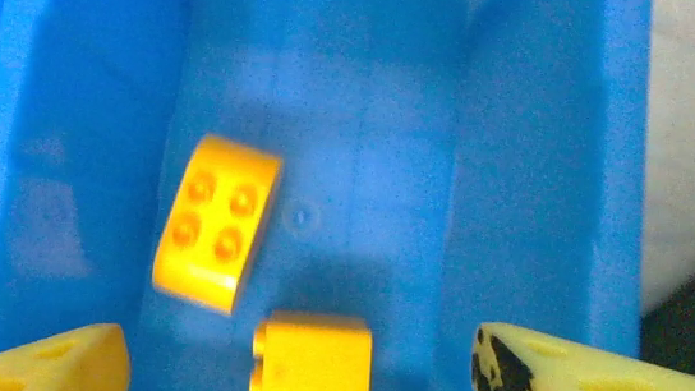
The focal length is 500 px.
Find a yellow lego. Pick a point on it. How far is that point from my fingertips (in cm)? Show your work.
Where the fingertips would meet: pixel (299, 350), depth ≈ 9.3 cm
Yellow lego: pixel (219, 214), depth ≈ 18.0 cm
Ahead = object depth − fingertip depth = 18.0 − 9.3 = 8.7 cm
Right of the fingertips ≈ -2.7 cm
Down from the fingertips ≈ -1.6 cm
Total distance = √(ahead² + right² + down²) = √(8.7² + (-2.7)² + (-1.6)²) = 9.2 cm
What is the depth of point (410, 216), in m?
0.215
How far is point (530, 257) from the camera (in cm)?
13.6
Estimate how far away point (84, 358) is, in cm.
7.7
